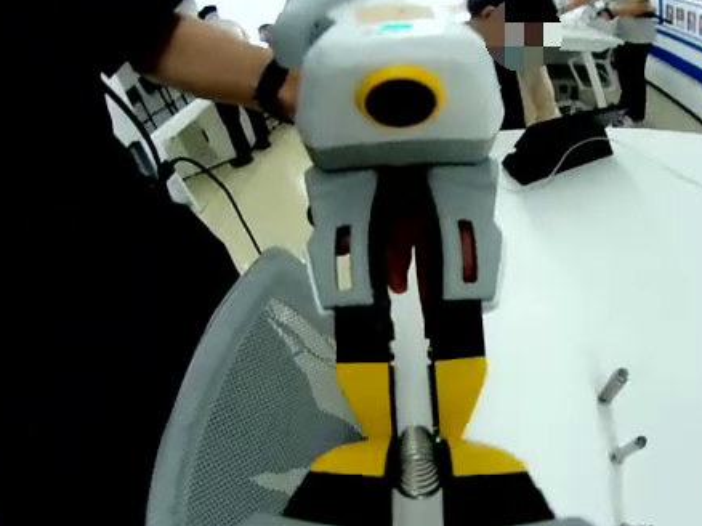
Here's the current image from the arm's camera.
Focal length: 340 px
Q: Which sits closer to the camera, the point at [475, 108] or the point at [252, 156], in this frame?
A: The point at [475, 108]
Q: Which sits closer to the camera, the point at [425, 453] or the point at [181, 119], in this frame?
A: The point at [425, 453]
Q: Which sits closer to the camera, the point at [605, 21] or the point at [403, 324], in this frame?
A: The point at [403, 324]
